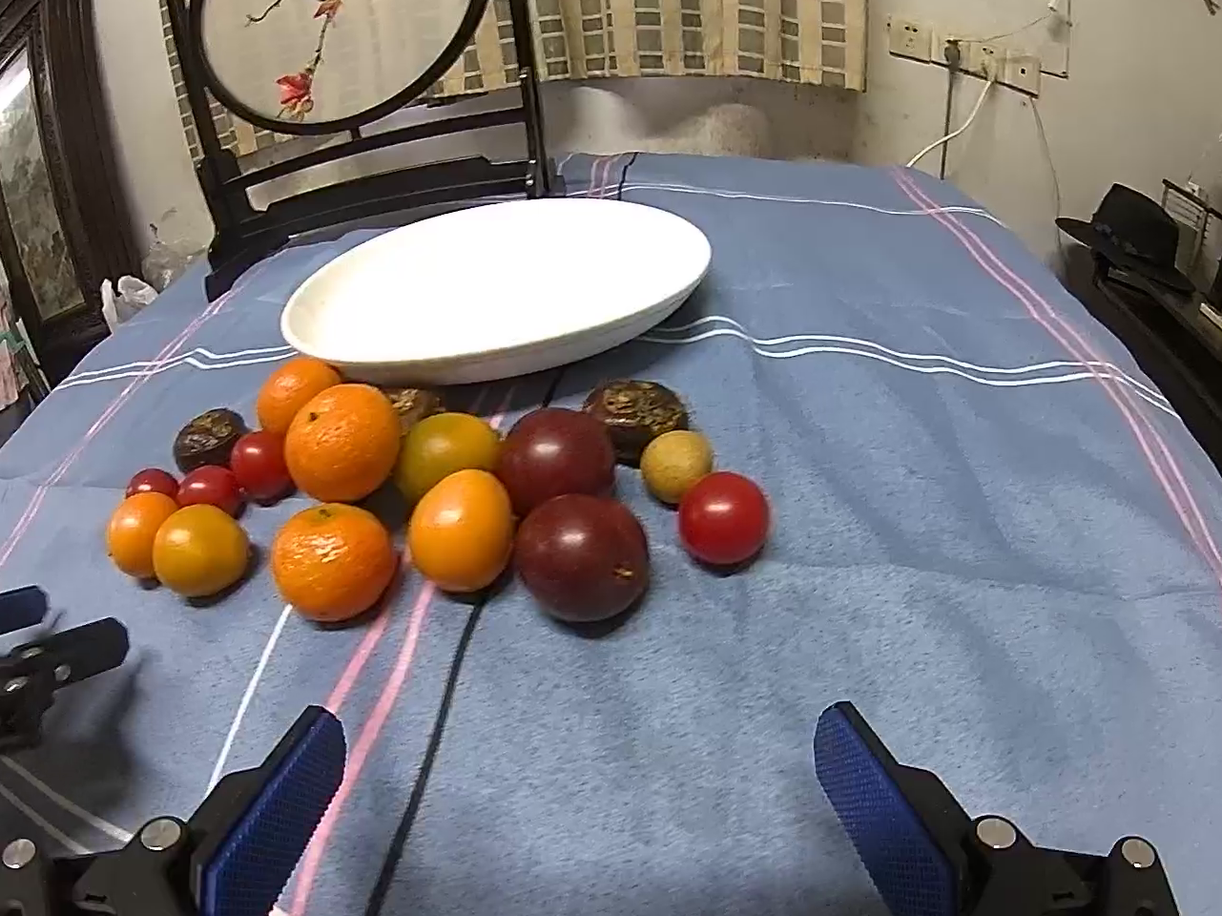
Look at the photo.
Which of the orange at column 331, row 555 and the white oval plate is at the front, depth-wise?
the orange
What width must the gripper clear to close on the red tomato at column 723, row 512?
approximately 0.029 metres
